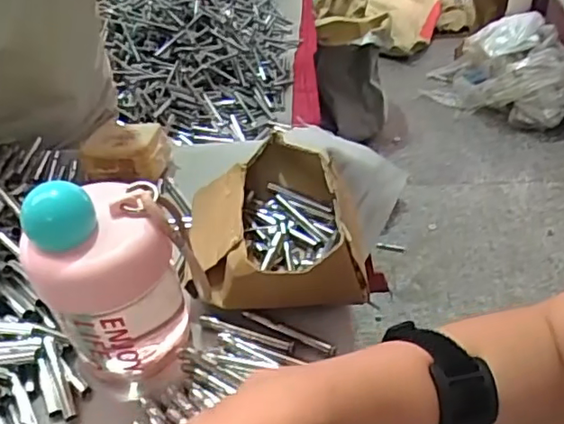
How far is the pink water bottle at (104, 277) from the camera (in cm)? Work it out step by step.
Edges: (51, 181), (166, 385)
True size ≈ 15.9 cm
Apparent size = √((166 − 51)² + (385 − 181)²) = 234 px
Focal length ≈ 590 px
Depth = focal length × true size ÷ apparent size = 590 × 15.9 ÷ 234 = 40.1 cm
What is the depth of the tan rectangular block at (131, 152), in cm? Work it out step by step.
Edges: (79, 151), (172, 151)
True size ≈ 9.5 cm
Apparent size = 172 − 79 = 93 px
Depth = focal length × true size ÷ apparent size = 590 × 9.5 ÷ 93 = 60.3 cm
